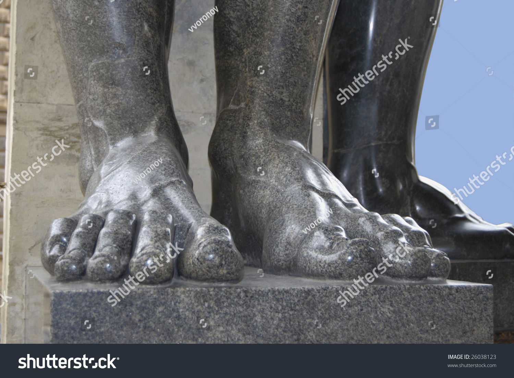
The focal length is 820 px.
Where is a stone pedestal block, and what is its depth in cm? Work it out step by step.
Pixel: (259, 314)
Endpoints: (28, 310), (489, 314)
Apparent span = sqrt((489 - 28)**2 + (314 - 310)**2) = 461 px
Actual span ~ 80.0 cm
Depth = focal length * actual span / apparent span = 820 * 80.0 / 461 = 142.3 cm
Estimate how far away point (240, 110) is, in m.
1.982
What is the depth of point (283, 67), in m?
1.950
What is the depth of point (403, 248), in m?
1.561
